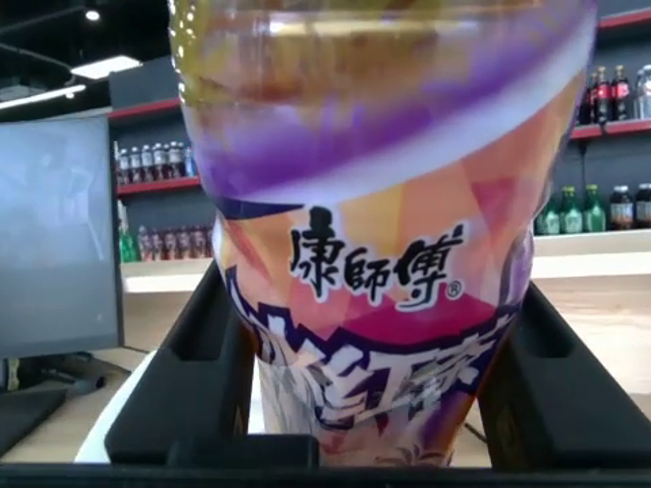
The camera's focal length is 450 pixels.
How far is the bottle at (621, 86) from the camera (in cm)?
165.8
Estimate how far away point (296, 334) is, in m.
0.076
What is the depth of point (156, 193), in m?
2.050
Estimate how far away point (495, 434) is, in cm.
8.8
